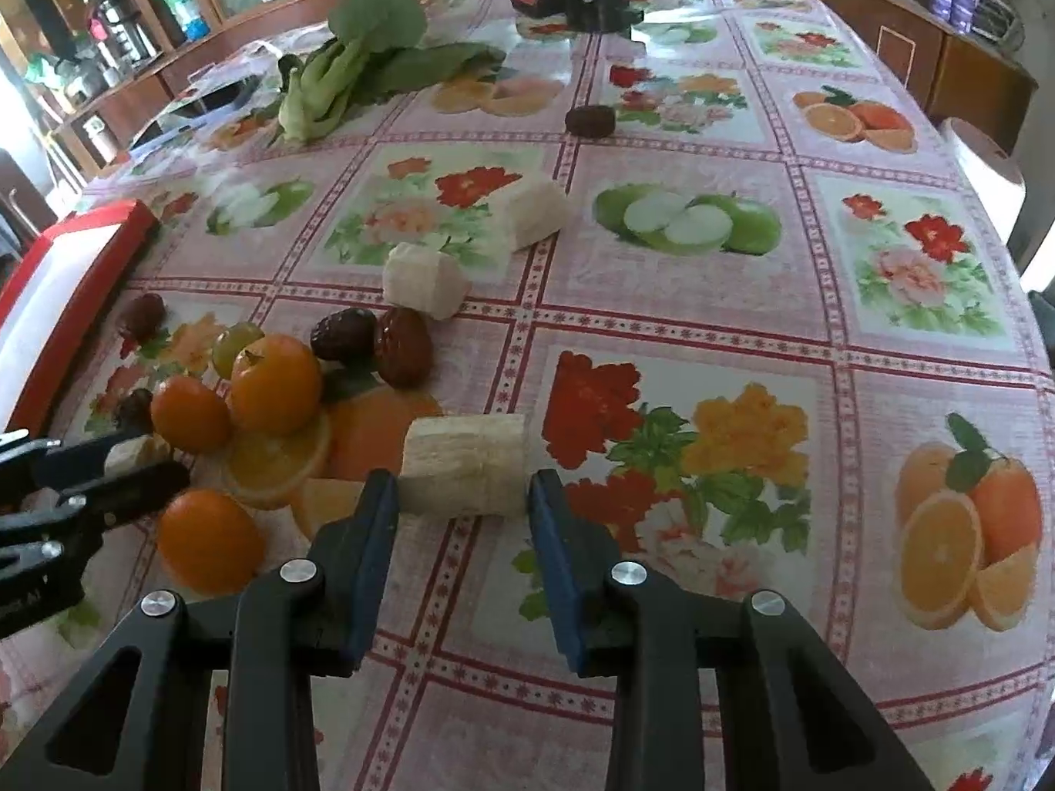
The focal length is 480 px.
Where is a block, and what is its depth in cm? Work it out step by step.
Position in the image: (463, 467)
Edges: (402, 467), (526, 464)
Size in the image = √((526 − 402)² + (467 − 464)²) = 124 px
Actual size ≈ 3.3 cm
Distance from the camera = focal length × actual size / size in the image = 480 × 3.3 / 124 = 12.8 cm
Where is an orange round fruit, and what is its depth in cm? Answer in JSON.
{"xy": [211, 544], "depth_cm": 12.7}
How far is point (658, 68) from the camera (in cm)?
26.2
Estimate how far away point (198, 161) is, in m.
0.35
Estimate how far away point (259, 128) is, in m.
0.34
